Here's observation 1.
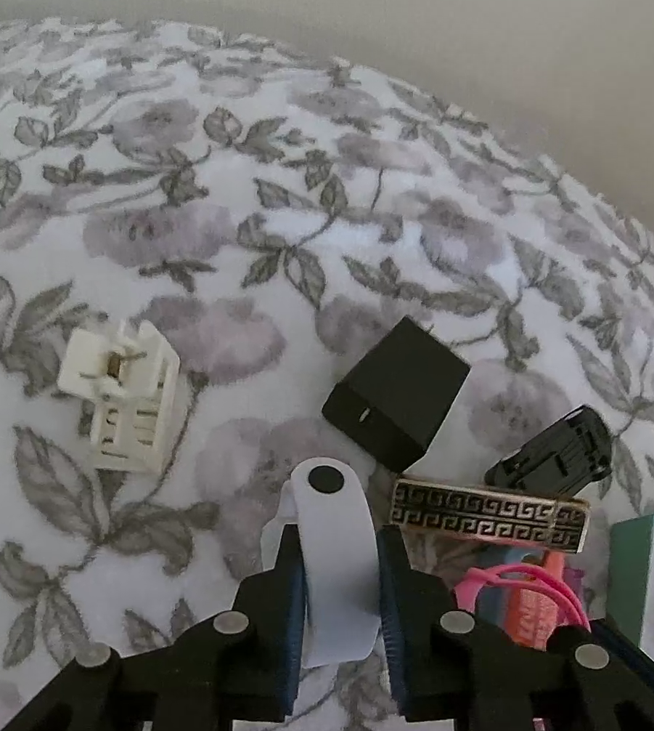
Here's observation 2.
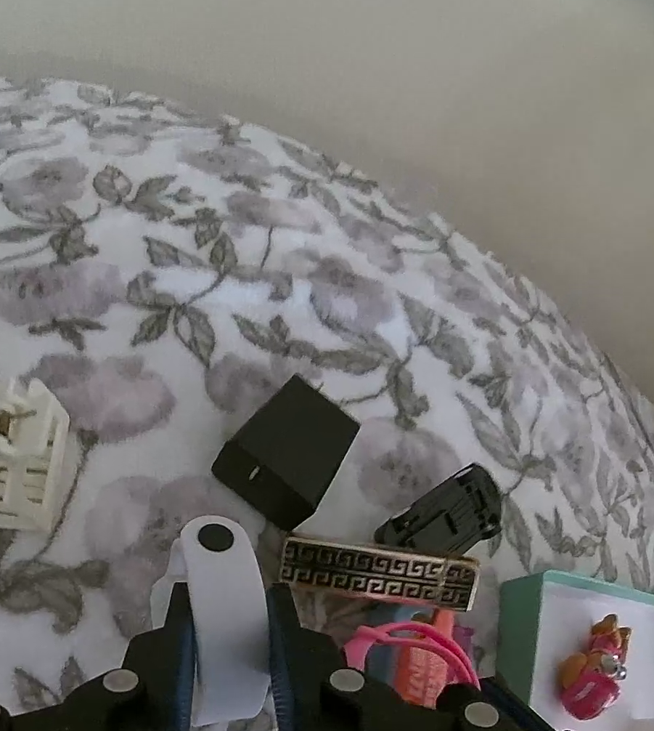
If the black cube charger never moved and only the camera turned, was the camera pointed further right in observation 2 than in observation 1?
yes
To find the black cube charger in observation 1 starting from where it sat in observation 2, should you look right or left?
right
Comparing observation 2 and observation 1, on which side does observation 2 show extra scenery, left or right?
right
